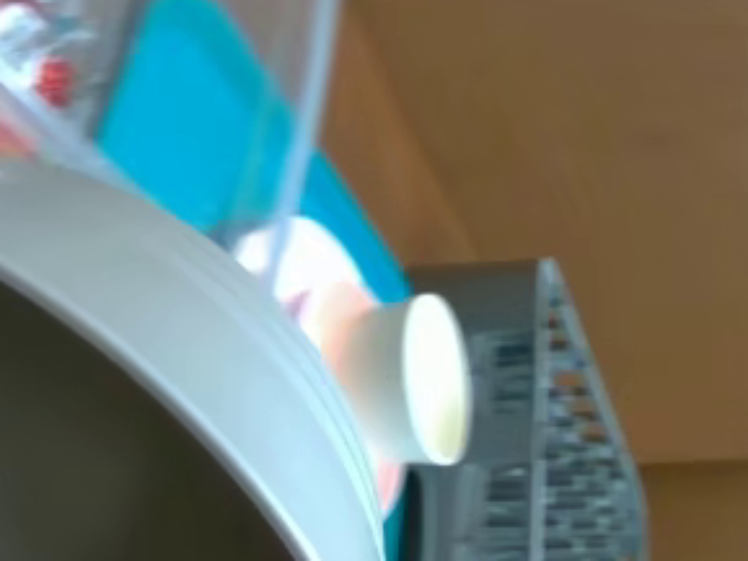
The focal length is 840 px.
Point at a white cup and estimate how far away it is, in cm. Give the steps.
Pixel: (397, 355)
Edge pixels: (380, 307), (439, 464)
Span in pixels = √((439 − 380)² + (464 − 307)²) = 168 px
Actual span ≈ 7.3 cm
Depth = focal length × actual span ÷ span in pixels = 840 × 7.3 ÷ 168 = 36.5 cm
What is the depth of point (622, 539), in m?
0.920
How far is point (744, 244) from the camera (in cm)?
75.6
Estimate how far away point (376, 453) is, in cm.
37.4
